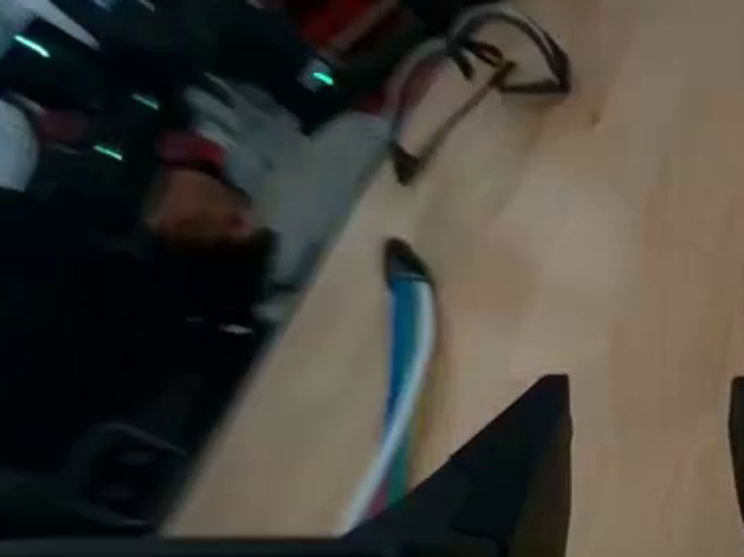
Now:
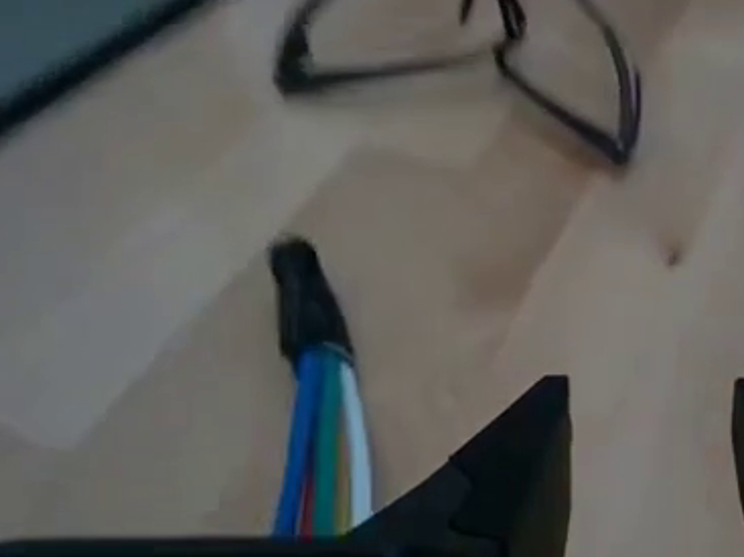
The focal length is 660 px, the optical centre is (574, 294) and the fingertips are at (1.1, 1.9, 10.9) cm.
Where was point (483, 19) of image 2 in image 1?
[483, 69]
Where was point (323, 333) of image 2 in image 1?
[408, 270]
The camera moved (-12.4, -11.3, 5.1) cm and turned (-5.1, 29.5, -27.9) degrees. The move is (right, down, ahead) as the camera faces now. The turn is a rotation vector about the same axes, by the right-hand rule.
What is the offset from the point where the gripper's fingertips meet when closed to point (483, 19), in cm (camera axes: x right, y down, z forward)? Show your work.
In image 1: (483, 69)
Lens distortion: small
Without the rotation = (483, 69) rotated by (5.1, -29.5, 27.9) degrees = (253, -161)
Disparity in x = 253 - 483 = -230 px
Pixels from centre = 253 - 574 = -321 px
Depth = (focal length × move right - pixels from centre × move ahead) / disparity = (660 × (-12.4) - (-321) × 5.1) / (-230) = (-8184 - (-1637.1)) / (-230) = -6546.9 / (-230) = 28.5 cm
Right of the camera = (x - centre x) × depth / focal length = (483 - 574) × 28.5 / 660 = -3.9 cm
Down from the camera = (y - centre y) × depth / focal length = (19 - 294) × 28.5 / 660 = -11.9 cm
From the fingertips = (right, down, depth) - fingertips = (-3.9, -11.9, 28.5) - (1.1, 1.9, 10.9) = (-5.0, -13.8, 17.6) cm
If I closed now, would that point be between the fingertips? no
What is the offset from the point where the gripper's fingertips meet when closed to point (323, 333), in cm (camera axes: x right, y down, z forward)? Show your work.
In image 1: (408, 270)
Lens distortion: small
Without the rotation = (408, 270) rotated by (5.1, -29.5, 27.9) degrees = (21, -7)
Disparity in y = -7 - 333 = -340 px
Pixels from centre = -7 - 294 = -301 px
Depth = (focal length × move down - pixels from centre × move ahead) / disparity = (660 × (-11.3) - (-301) × 5.1) / (-340) = (-7458 - (-1535.1)) / (-340) = -5922.9 / (-340) = 17.4 cm
Right of the camera = (x - centre x) × depth / focal length = (323 - 574) × 17.4 / 660 = -6.6 cm
Down from the camera = (y - centre y) × depth / focal length = (333 - 294) × 17.4 / 660 = 1.0 cm
From the fingertips = (right, down, depth) - fingertips = (-6.6, 1.0, 17.4) - (1.1, 1.9, 10.9) = (-7.7, -0.9, 6.5) cm
If I closed now, would that point be between the fingertips? no
